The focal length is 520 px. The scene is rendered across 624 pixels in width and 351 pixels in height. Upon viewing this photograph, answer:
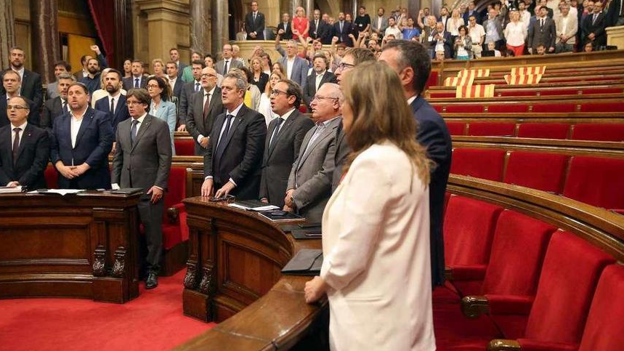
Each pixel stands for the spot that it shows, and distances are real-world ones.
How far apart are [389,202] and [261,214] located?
1312 mm

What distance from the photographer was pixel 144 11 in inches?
391

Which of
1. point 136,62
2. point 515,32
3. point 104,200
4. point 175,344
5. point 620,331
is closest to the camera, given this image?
point 620,331

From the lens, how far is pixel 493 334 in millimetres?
1683

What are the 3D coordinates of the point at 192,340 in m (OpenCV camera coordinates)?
(-0.25, 0.34, 1.09)

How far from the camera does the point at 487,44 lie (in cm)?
981

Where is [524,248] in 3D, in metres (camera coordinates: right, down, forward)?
(0.70, 0.24, 1.74)

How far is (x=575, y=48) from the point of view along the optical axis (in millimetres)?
8986

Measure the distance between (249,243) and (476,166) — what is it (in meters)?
1.57

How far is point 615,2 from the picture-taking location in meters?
8.32

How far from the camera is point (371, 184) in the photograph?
1058 mm

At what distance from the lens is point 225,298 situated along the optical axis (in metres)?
2.75

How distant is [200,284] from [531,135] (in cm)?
265

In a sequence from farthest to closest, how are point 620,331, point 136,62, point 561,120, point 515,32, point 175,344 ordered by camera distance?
point 515,32 > point 136,62 > point 561,120 > point 175,344 > point 620,331

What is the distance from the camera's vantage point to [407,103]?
3.70 feet

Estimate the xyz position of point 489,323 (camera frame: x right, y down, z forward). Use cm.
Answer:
(59, 49, 175)

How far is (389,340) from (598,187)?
192 cm

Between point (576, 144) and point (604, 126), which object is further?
point (604, 126)

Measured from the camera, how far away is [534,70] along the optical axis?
7608 millimetres

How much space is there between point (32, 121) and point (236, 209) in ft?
8.21

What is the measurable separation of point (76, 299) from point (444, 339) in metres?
2.43

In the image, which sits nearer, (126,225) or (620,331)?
(620,331)

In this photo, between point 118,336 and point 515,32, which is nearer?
point 118,336
